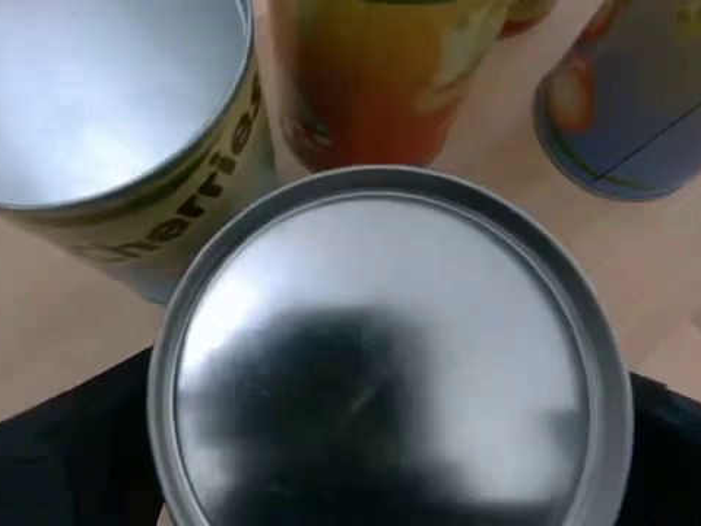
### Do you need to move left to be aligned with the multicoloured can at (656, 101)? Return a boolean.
false

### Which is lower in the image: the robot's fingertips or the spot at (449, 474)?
the spot at (449, 474)

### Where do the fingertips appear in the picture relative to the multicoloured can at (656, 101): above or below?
below

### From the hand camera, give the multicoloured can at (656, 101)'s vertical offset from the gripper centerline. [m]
up 0.05 m

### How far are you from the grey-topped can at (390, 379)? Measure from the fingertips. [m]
approx. 0.04 m

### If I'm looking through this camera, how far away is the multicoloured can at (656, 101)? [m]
approx. 0.13 m

